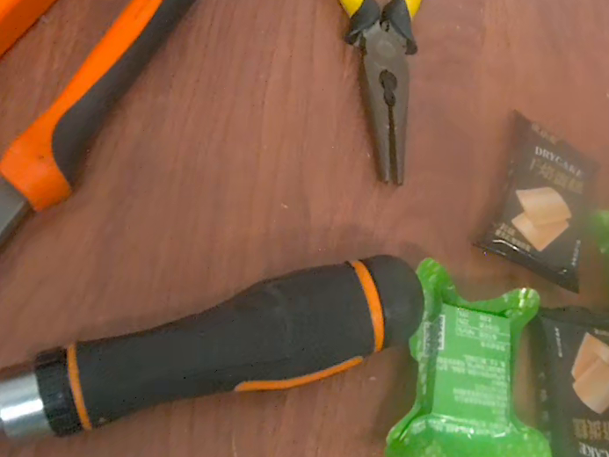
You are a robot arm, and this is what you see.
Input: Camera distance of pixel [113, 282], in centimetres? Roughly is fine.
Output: 22 centimetres.
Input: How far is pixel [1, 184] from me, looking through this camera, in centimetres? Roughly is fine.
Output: 21 centimetres.
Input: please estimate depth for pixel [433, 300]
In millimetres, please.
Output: 227 millimetres.
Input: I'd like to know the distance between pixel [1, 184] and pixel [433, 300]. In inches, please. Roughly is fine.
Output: 6 inches.
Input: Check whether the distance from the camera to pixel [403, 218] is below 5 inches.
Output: No.
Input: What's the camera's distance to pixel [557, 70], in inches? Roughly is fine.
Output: 12 inches.
